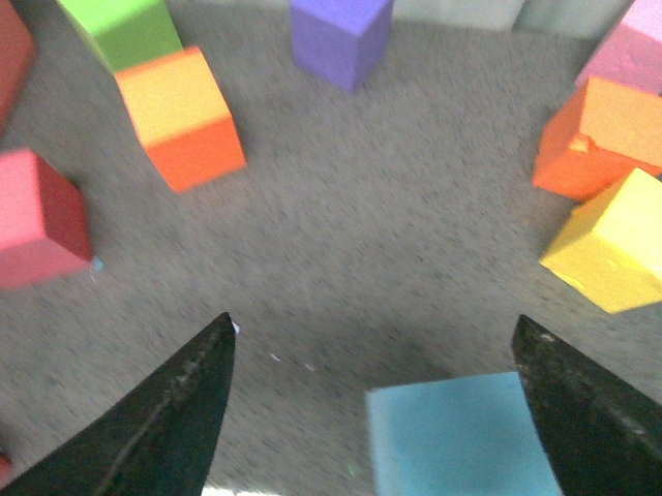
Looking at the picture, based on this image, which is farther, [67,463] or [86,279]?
[86,279]

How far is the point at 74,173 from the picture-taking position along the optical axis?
1.006 ft

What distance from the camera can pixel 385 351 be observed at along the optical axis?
282 millimetres

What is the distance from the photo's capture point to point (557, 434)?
3.27 inches

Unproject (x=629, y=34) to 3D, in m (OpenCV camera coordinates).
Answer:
(0.232, -0.171, 0.318)

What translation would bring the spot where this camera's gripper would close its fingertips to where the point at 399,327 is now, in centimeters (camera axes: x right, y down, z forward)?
(3.8, 3.2, 18.7)

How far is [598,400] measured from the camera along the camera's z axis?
0.236ft

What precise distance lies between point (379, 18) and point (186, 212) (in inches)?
8.11

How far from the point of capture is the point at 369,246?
0.309 m

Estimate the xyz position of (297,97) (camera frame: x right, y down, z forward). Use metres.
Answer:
(-0.028, -0.133, 0.349)

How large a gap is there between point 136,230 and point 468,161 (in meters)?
0.265

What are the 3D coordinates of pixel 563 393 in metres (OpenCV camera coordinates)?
(0.046, 0.027, 0.081)

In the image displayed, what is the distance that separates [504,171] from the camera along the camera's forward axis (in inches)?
13.43

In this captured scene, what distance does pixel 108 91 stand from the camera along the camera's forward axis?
33.7 centimetres

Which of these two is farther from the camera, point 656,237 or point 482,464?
point 656,237

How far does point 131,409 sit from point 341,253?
24.3 cm

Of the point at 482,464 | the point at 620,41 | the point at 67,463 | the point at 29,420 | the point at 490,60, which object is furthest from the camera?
the point at 490,60

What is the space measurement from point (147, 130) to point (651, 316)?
14.93 inches

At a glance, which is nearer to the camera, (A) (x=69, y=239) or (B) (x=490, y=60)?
(A) (x=69, y=239)

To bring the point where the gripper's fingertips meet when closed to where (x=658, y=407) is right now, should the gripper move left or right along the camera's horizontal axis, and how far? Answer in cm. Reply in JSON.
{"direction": "right", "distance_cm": 4.6}

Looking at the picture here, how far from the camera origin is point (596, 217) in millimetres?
268

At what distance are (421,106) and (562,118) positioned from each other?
0.112m

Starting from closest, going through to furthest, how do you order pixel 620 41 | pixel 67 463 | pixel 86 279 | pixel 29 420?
pixel 67 463 < pixel 29 420 < pixel 86 279 < pixel 620 41

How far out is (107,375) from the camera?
0.867 ft

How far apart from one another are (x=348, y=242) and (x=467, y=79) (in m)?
0.197

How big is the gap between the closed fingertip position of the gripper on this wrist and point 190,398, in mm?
45

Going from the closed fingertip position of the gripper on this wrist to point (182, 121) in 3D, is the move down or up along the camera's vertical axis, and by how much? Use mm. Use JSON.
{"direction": "up", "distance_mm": 102}
